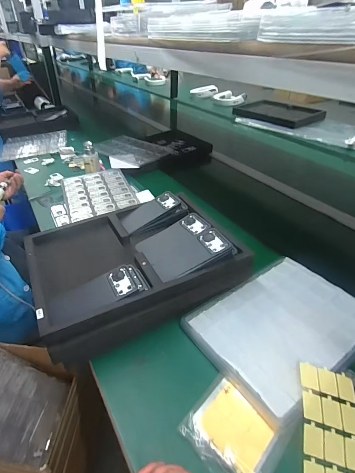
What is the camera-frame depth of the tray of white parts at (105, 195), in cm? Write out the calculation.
Edges: (65, 204), (131, 186)
Actual size across the line of sight: about 23.9 cm
Apparent size = sqrt((131 - 65)^2 + (204 - 186)^2) = 68 px
Focal length: about 270 px
Distance from the camera = focal length * actual size / apparent size = 270 * 23.9 / 68 = 94.9 cm
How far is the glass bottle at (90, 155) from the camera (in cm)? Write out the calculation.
Edges: (88, 141), (93, 173)
Actual size across the line of sight: about 13.0 cm
Apparent size = sqrt((93 - 88)^2 + (173 - 141)^2) = 32 px
Distance from the camera = focal length * actual size / apparent size = 270 * 13.0 / 32 = 109.7 cm
